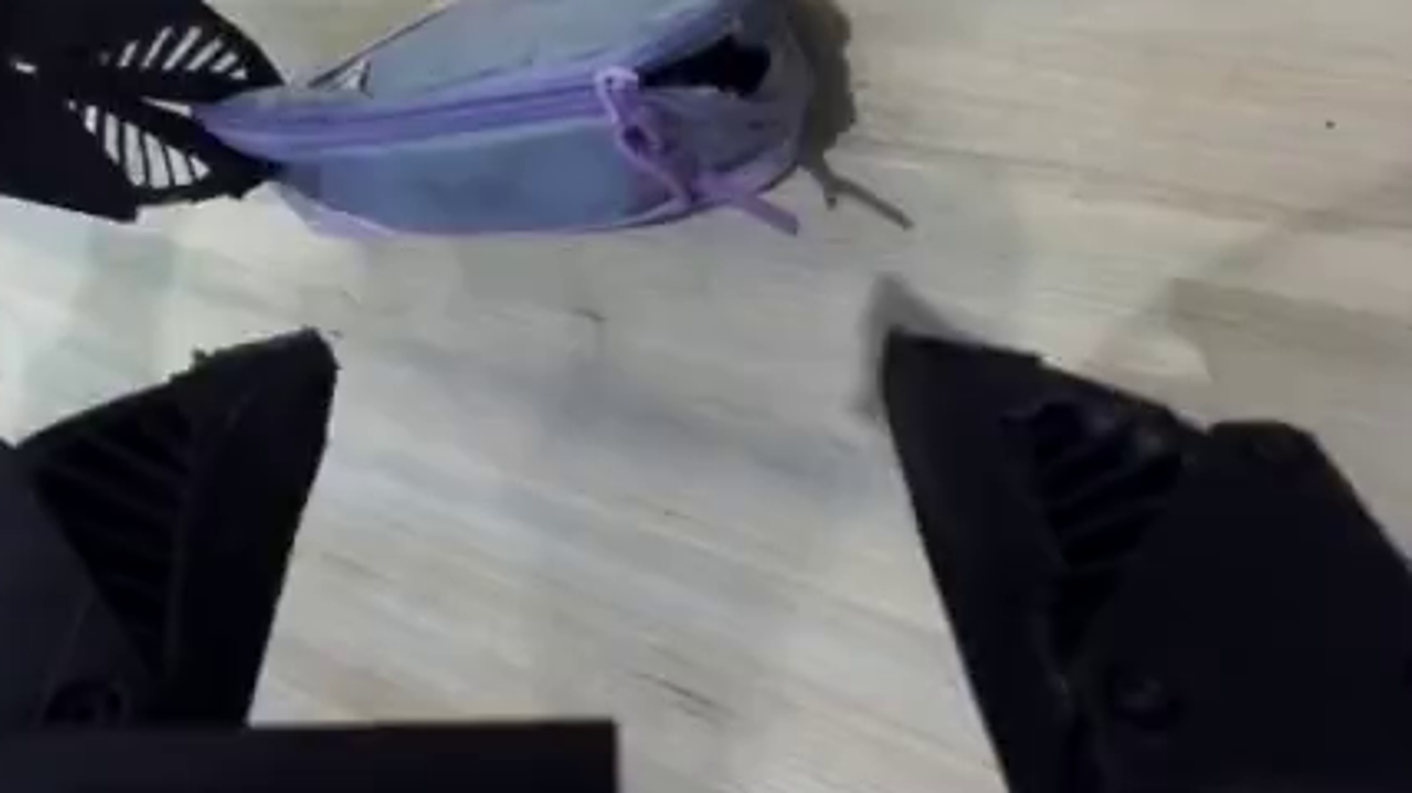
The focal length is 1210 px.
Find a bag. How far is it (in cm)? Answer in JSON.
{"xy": [580, 107], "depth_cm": 33.4}
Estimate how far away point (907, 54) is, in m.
0.384
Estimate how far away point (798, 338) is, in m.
0.405
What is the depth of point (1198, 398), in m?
0.347
